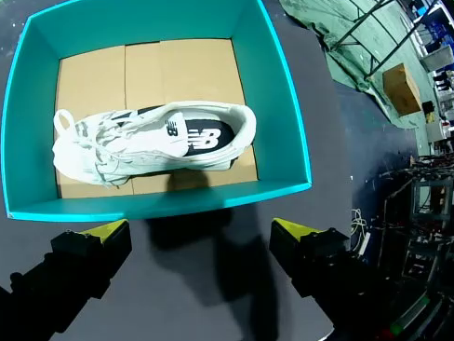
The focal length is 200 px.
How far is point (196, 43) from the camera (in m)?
0.34
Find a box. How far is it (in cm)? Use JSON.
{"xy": [155, 14], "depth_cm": 25.8}
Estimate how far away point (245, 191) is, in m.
0.22
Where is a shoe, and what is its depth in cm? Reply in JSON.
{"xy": [199, 135], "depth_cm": 27.5}
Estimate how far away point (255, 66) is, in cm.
28.6
